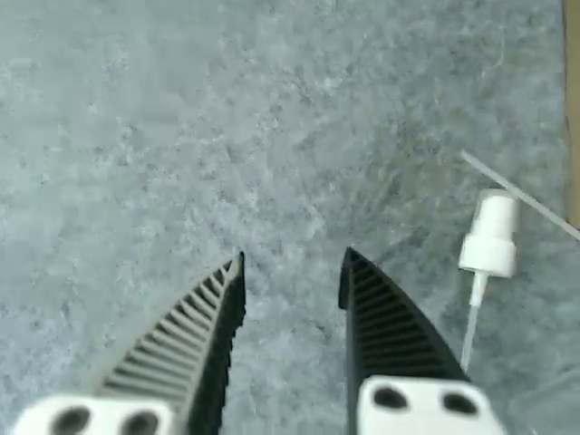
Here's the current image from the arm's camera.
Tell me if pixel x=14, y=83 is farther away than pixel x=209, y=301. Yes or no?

Yes.

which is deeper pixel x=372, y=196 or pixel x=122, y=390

Pixel x=372, y=196.

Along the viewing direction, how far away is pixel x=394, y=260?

20.4 cm.

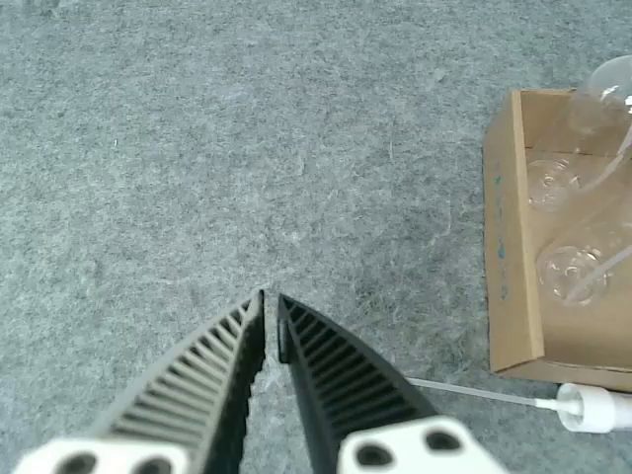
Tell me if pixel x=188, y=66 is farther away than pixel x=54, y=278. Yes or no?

Yes.

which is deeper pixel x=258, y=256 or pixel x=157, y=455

Pixel x=258, y=256.

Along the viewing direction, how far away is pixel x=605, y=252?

23.9 cm.

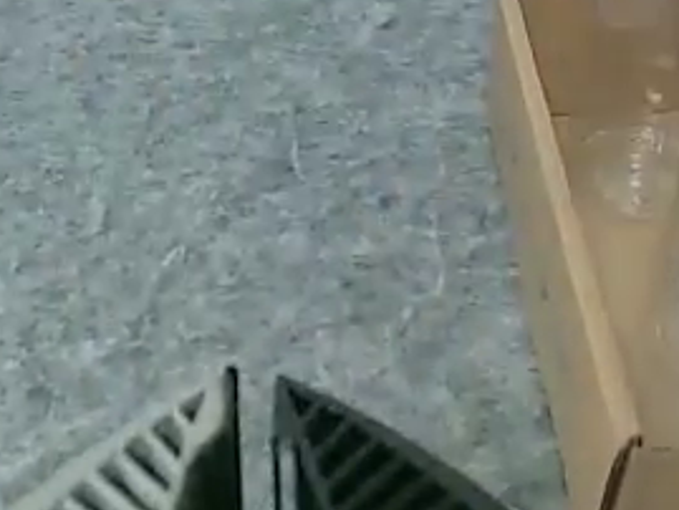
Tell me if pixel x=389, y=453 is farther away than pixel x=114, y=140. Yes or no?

No.

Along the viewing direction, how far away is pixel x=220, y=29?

44.4 cm.

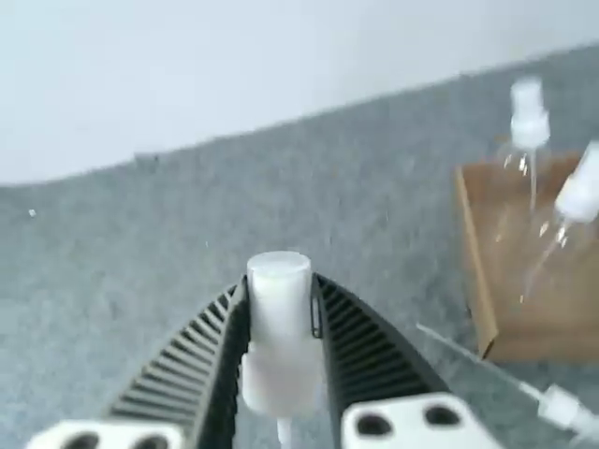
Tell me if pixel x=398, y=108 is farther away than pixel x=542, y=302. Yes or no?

Yes.

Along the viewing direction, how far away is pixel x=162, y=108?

49.8 cm.

